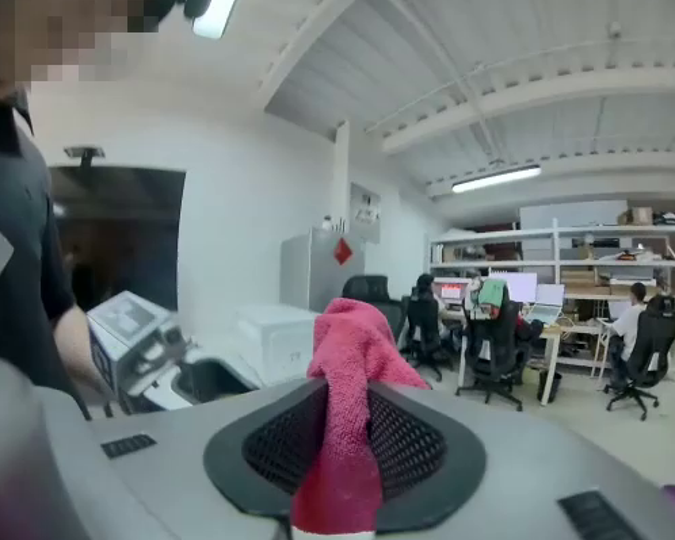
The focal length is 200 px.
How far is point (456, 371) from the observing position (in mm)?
2116

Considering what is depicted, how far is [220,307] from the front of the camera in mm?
1486

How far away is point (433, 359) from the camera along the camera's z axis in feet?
7.692

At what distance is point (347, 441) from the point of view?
0.282 ft

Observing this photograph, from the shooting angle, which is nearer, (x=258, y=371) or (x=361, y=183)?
(x=258, y=371)

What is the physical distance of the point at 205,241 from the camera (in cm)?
142.8

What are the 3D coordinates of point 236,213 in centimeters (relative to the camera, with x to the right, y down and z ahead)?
(-82.9, -46.9, 157.6)

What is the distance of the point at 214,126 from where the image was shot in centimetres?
140.3

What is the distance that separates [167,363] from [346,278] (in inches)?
54.23

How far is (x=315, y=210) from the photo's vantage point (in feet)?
6.719

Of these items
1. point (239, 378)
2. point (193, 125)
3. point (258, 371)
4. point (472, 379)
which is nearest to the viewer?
point (239, 378)

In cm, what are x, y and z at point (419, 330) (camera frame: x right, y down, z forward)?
(92.0, 68.7, 213.8)

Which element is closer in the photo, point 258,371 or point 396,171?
point 258,371

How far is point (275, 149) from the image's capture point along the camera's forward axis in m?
1.766

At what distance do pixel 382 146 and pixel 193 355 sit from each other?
2802mm

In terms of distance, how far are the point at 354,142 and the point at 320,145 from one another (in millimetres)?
374

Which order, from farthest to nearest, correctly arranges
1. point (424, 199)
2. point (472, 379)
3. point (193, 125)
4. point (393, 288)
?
point (424, 199) > point (393, 288) > point (472, 379) > point (193, 125)

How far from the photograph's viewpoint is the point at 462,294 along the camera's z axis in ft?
8.131

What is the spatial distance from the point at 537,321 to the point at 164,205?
2.757 metres

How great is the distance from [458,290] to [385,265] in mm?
1134

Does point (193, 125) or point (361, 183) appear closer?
point (193, 125)

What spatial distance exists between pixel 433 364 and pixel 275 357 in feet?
7.336

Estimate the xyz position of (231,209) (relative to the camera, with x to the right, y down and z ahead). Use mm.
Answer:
(-865, -497, 1546)
